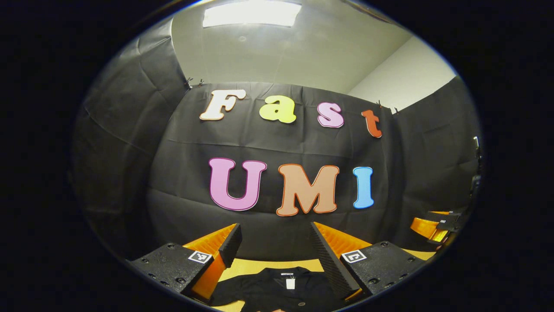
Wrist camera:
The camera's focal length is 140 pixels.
Query: i need the depth for the black cloth wall at (277, 143)
Options: 76.9 centimetres | 53.1 centimetres
Result: 76.9 centimetres
Query: 70 centimetres — is the white ceiling at (277, 56) closer than that to the camera?
Options: Yes | No
Result: No
Query: Tell me the distance between the black cloth wall at (277, 143) and the white ceiling at (277, 56).
Options: 185.7 centimetres | 703.3 centimetres | 361.4 centimetres
Result: 185.7 centimetres
Query: From the camera, how far is the spot at (233, 147)?
Options: 75.6 centimetres | 158.2 centimetres | 109.4 centimetres
Result: 75.6 centimetres
Query: which is nearer, the spot at (283, 258) or the spot at (333, 107)
Options: the spot at (283, 258) | the spot at (333, 107)
Result: the spot at (283, 258)
Query: what depth is the spot at (375, 97) at
Options: 194.3 centimetres | 136.7 centimetres
Result: 136.7 centimetres
Query: At what distance from the camera does the spot at (159, 148) appear?
Options: 138.9 centimetres | 68.5 centimetres | 281.6 centimetres
Result: 68.5 centimetres
